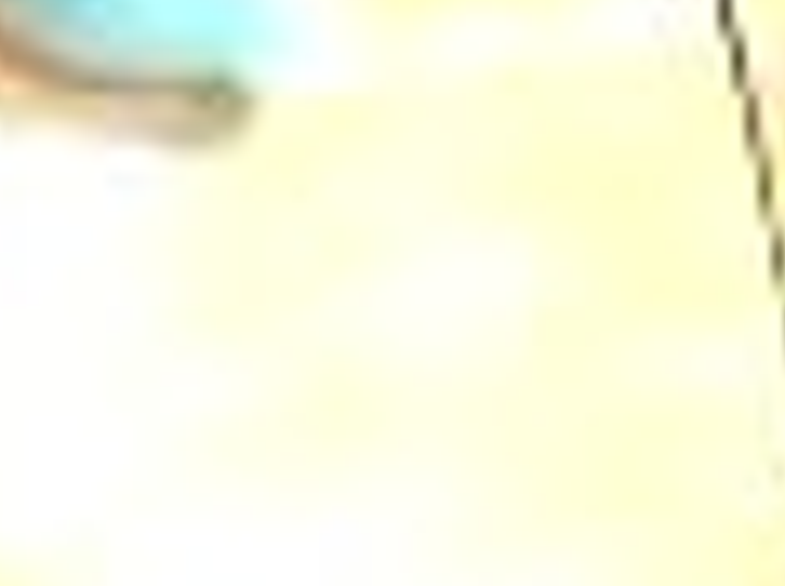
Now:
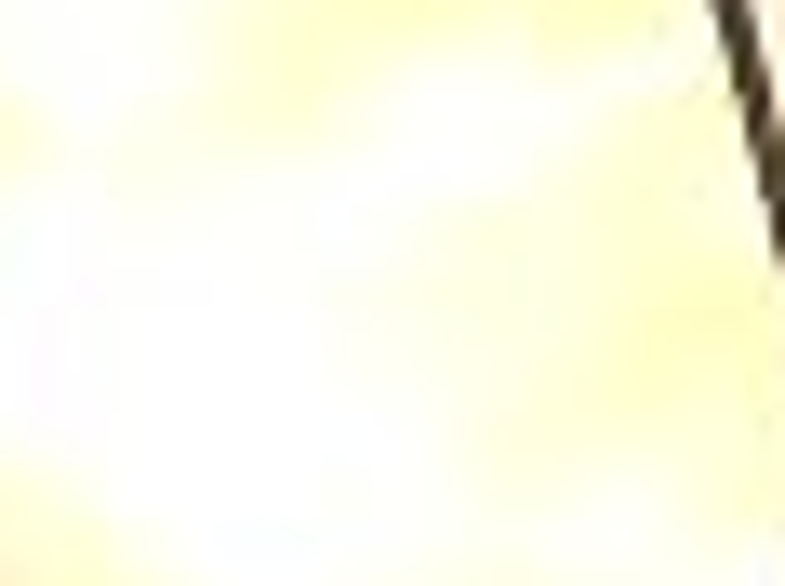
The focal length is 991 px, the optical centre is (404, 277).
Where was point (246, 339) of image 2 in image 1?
[474, 79]
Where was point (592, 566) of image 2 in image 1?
[637, 275]
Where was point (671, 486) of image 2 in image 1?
[684, 246]
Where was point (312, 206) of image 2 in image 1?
[509, 25]
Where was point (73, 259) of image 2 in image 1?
[402, 15]
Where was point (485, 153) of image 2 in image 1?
[592, 25]
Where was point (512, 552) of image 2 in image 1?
[594, 247]
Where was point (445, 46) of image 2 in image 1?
out of view
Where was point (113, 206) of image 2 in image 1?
out of view
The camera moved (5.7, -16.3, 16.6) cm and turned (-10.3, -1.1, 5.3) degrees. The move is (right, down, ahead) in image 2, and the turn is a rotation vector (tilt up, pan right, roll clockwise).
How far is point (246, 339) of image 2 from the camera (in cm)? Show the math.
In image 1: (474, 79)
Lens distortion: small
Without the rotation = (474, 79) rotated by (10.3, 1.1, -5.3) degrees = (469, -123)
Disparity in y = -123 - 339 = -462 px
Pixels from centre = -123 - 277 = -400 px
Depth = (focal length * move down - pixels from centre * move ahead) / disparity = (991 * (-16.3) - (-400) * 16.6) / (-462) = (-16153.3 - (-6640)) / (-462) = -9513.3 / (-462) = 20.6 cm
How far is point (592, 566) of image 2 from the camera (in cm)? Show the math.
In image 1: (637, 275)
Lens distortion: small
Without the rotation = (637, 275) rotated by (10.3, 1.1, -5.3) degrees = (652, 71)
Disparity in y = 71 - 566 = -495 px
Pixels from centre = 71 - 277 = -206 px
Depth = (focal length * move down - pixels from centre * move ahead) / disparity = (991 * (-16.3) - (-206) * 16.6) / (-495) = (-16153.3 - (-3419.6)) / (-495) = -12733.7 / (-495) = 25.7 cm
